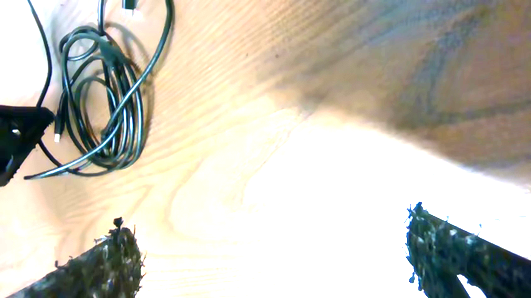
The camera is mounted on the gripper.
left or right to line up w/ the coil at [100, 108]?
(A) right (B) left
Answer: (B)
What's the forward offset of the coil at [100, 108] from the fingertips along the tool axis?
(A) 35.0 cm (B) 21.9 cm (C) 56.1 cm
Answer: (B)
